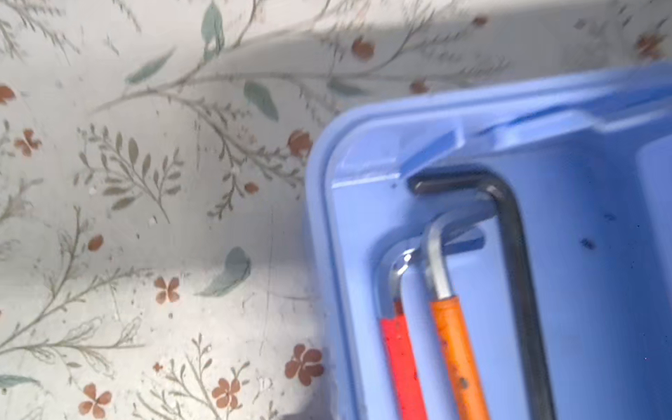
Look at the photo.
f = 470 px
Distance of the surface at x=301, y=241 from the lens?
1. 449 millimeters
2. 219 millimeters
2

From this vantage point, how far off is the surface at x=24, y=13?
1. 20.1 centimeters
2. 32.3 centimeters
1

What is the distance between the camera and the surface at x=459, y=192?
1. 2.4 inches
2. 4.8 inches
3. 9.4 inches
3

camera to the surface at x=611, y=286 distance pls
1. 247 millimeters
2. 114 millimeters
1

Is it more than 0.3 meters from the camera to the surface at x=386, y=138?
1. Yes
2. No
2

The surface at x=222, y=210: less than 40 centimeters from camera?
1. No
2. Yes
2

